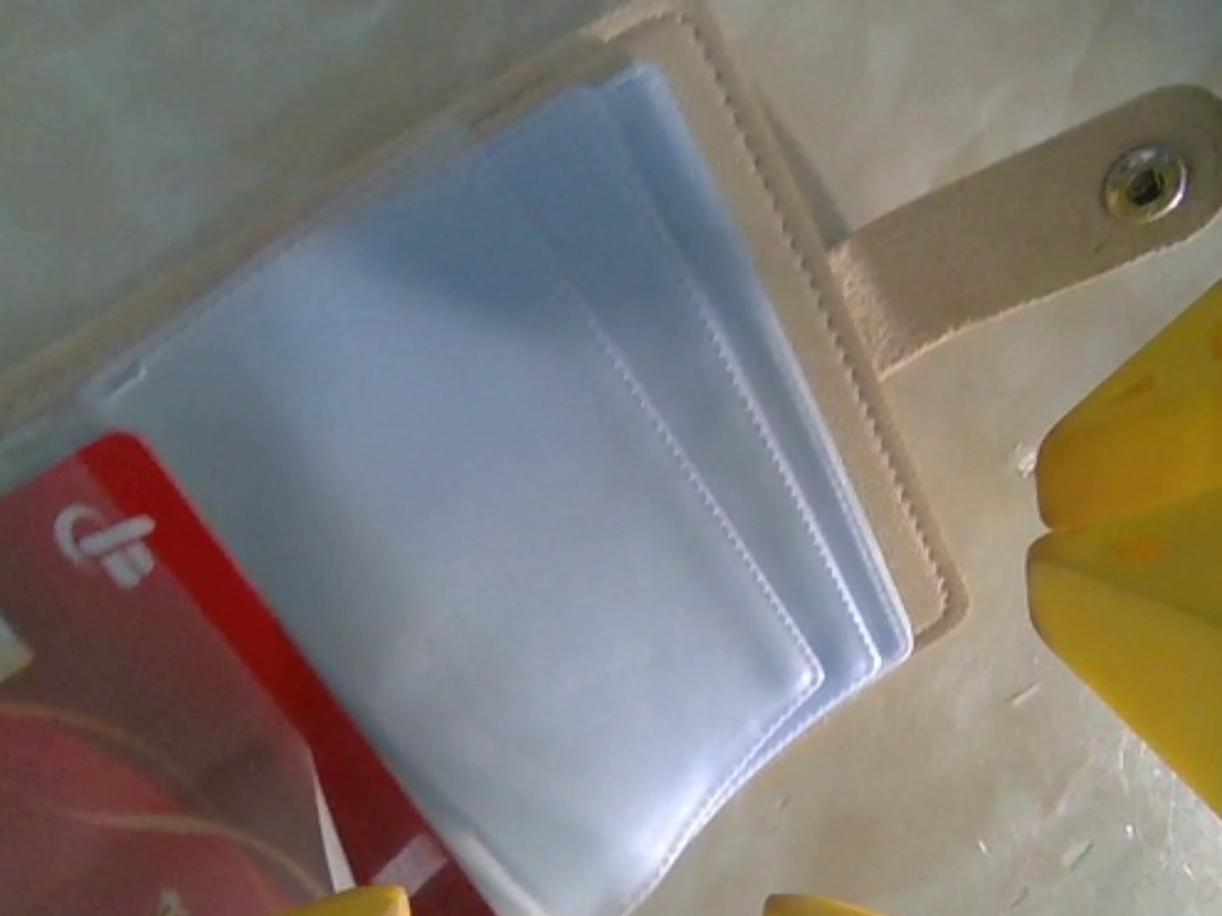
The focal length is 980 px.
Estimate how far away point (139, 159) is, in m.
0.11
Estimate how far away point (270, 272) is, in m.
0.11
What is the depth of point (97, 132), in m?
0.11
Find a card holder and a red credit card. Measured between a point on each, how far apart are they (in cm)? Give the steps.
Card holder: pixel (401, 416), depth: about 11.7 cm
Red credit card: pixel (82, 764), depth: about 11.0 cm
Difference across the image: about 5.4 cm
Depth difference = 11.7 - 11.0 = 0.7 cm
Total distance = sqrt(difference across the image^2 + depth difference^2) = sqrt(5.4^2 + 0.7^2) = 5.4 cm
